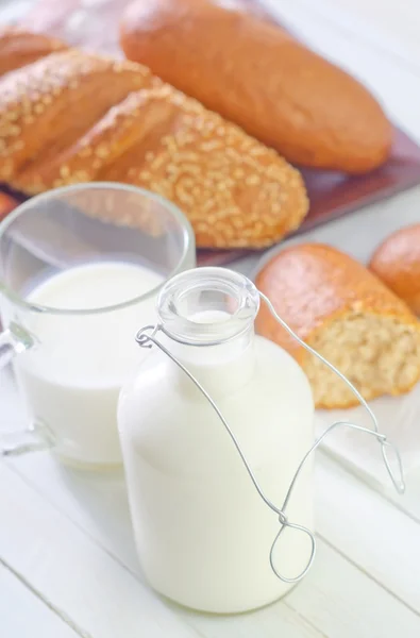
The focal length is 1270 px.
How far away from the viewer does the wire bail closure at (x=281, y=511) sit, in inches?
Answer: 19.4 in
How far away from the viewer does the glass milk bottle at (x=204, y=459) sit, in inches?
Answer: 19.5 in
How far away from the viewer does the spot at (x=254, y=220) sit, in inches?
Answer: 28.7 in
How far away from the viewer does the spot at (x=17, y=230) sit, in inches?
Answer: 24.8 in
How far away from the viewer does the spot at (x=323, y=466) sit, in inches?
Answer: 24.8 in
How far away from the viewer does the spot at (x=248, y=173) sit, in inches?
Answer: 28.9 in
